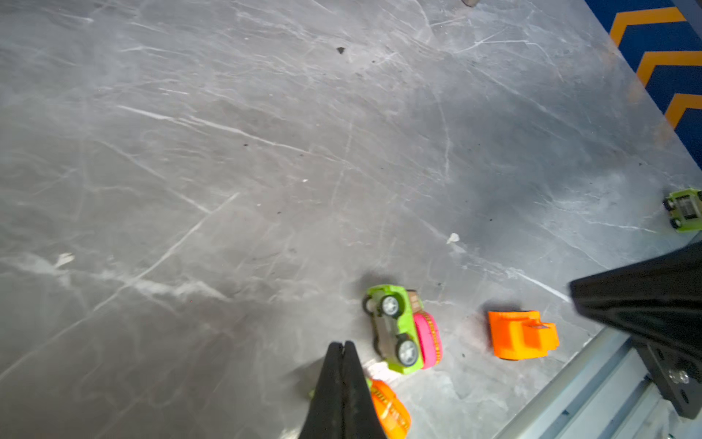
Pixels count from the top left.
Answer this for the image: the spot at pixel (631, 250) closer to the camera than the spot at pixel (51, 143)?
No.

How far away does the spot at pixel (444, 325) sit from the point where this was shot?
18.0 cm.

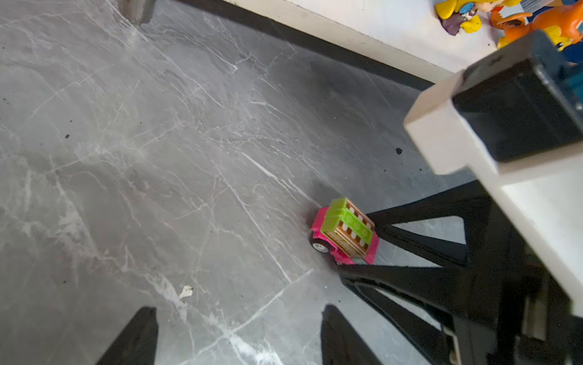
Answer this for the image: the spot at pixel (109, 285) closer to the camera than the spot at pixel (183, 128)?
Yes.

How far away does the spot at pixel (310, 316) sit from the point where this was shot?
20.9 cm.

